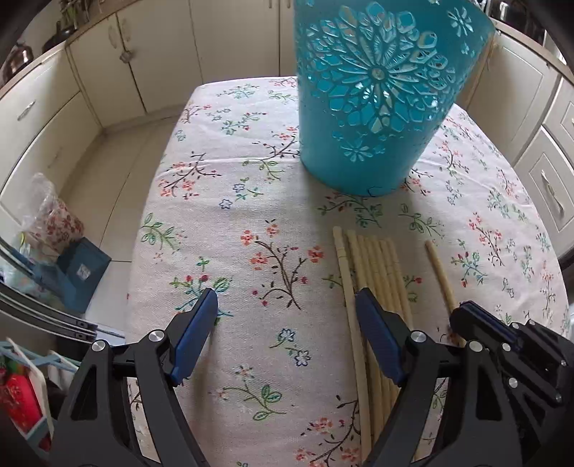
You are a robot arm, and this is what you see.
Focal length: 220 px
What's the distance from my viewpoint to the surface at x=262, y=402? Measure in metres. 0.093
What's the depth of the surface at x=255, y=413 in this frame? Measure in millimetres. 89
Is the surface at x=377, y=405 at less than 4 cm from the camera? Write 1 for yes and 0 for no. 0
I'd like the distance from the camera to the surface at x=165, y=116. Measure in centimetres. 97.4
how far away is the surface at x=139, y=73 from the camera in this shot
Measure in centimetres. 69.5
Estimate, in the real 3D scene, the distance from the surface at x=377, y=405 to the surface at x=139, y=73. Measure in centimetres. 133.1
